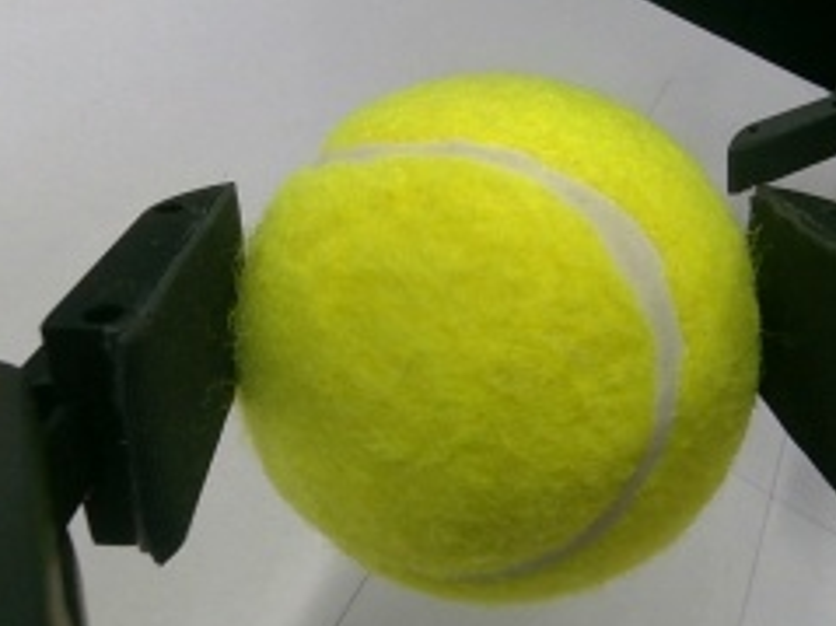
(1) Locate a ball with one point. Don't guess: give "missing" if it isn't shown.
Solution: x=498, y=330
